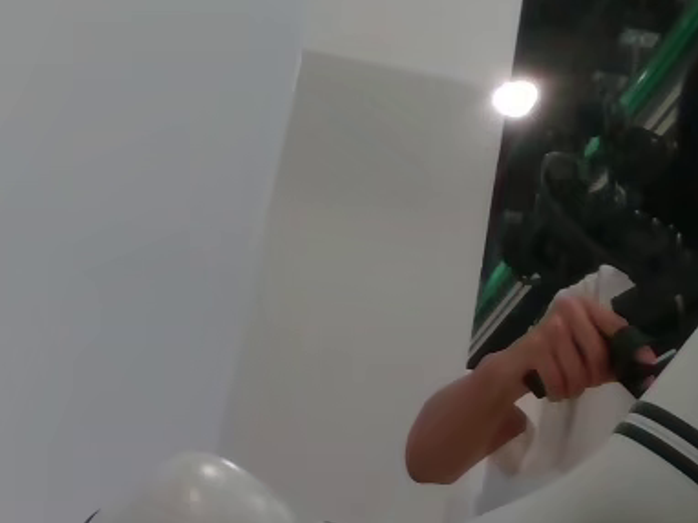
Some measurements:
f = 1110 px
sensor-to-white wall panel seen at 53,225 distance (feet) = 3.0
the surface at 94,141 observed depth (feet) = 3.1
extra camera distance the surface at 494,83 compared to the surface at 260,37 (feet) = 3.7
